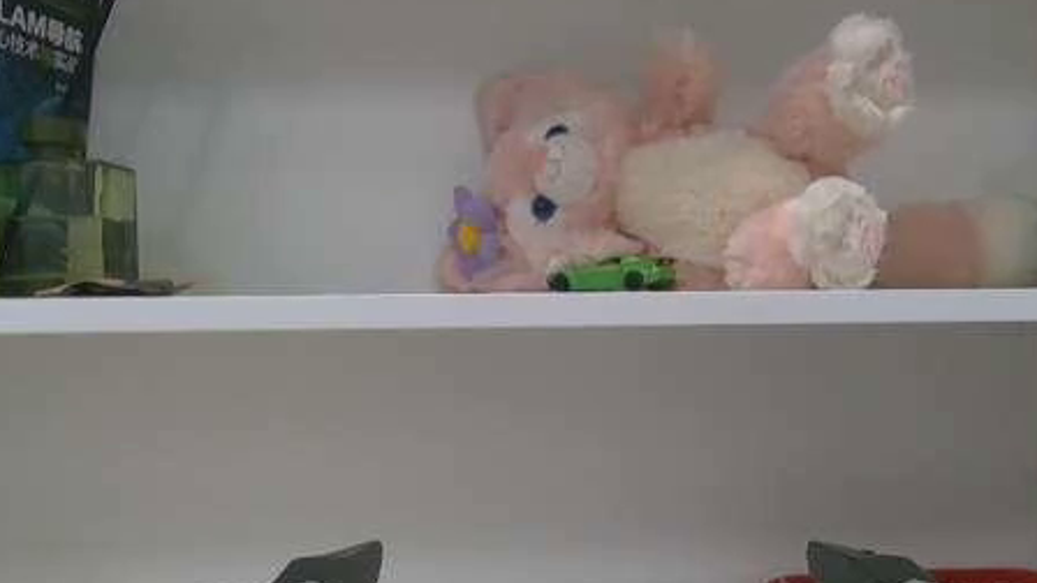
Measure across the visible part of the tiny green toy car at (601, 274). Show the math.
True size ≈ 7.7 cm
Opposite edges: (552, 274), (674, 274)
Apparent size = 674 - 552 = 122 px
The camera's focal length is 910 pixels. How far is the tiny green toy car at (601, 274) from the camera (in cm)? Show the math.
Distance from the camera = focal length · true size / apparent size = 910 · 7.7 / 122 = 57.4 cm
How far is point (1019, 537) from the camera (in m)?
0.76
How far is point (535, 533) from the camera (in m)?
0.73
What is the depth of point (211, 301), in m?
0.47
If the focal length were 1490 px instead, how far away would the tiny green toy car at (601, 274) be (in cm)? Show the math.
Distance from the camera = focal length · true size / apparent size = 1490 · 7.7 / 122 = 94.0 cm
